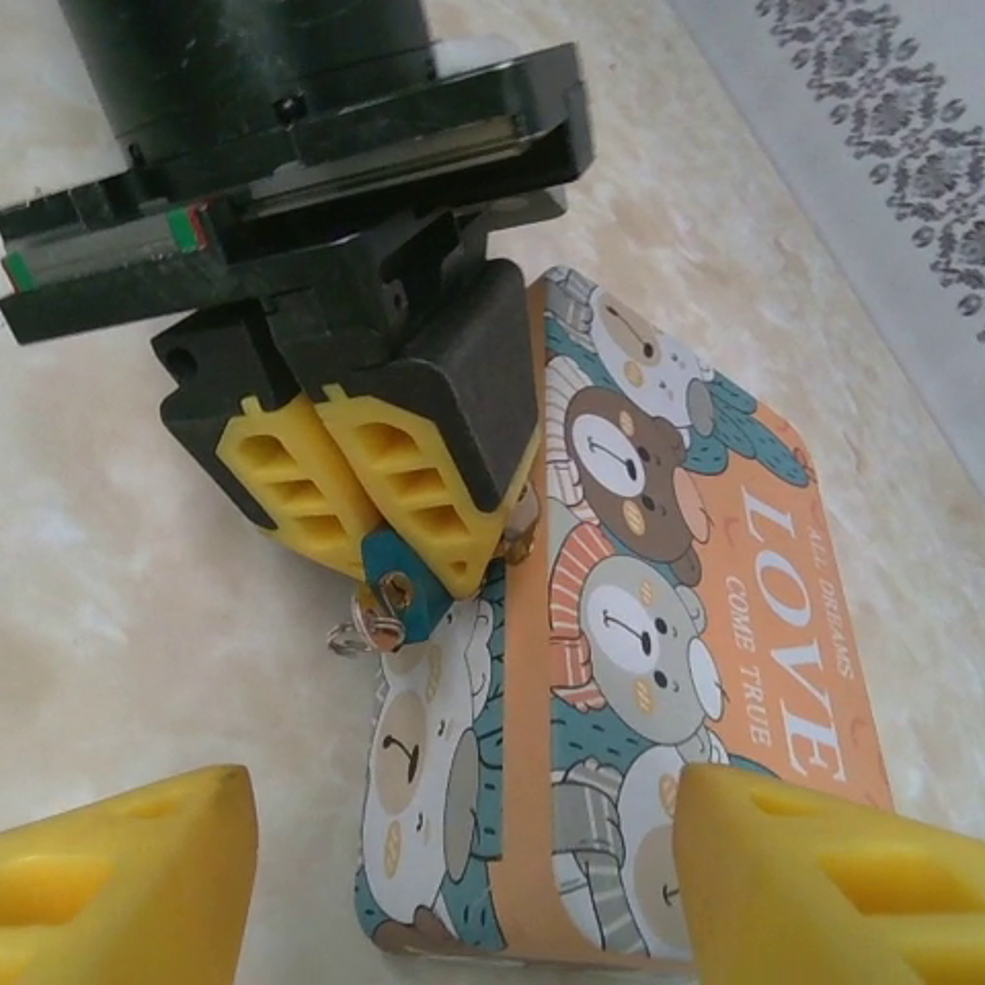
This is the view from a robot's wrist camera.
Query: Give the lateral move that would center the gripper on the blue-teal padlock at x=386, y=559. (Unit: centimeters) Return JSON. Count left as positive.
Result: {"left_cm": 1.6}
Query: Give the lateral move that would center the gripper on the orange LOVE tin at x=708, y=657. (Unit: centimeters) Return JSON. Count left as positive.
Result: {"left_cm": -6.1}
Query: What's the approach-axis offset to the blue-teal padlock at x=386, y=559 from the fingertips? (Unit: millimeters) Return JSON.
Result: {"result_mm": 74}
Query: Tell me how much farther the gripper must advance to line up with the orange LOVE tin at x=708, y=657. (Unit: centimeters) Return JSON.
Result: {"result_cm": 9.4}
